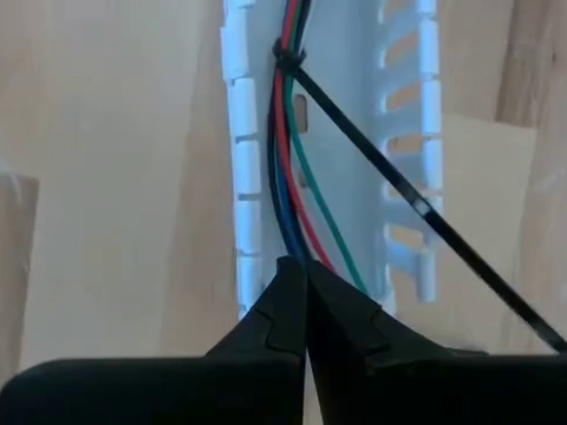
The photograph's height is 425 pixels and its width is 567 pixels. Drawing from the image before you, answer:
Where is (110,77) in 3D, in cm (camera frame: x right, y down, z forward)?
(-5.8, -4.6, 12.6)

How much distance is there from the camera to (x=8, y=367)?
128mm

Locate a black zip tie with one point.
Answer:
(441, 224)

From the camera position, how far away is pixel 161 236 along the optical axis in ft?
0.43

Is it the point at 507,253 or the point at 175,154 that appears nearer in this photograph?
the point at 175,154

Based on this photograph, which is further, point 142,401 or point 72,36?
point 72,36

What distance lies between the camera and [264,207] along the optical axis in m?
0.14

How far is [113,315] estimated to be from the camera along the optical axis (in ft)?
0.43

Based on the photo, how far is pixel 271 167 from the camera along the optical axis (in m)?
0.13

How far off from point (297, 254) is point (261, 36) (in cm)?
7.6

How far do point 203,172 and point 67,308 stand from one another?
0.219 ft

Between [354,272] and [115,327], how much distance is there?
0.291ft

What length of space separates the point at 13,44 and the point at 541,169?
0.644 feet

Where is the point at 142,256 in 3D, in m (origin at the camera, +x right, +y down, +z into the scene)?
(-0.050, 0.016, 0.132)

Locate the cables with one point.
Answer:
(286,169)

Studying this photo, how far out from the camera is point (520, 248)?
0.15m

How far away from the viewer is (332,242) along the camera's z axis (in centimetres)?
14.2

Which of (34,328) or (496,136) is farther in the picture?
(496,136)

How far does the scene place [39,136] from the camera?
0.12m
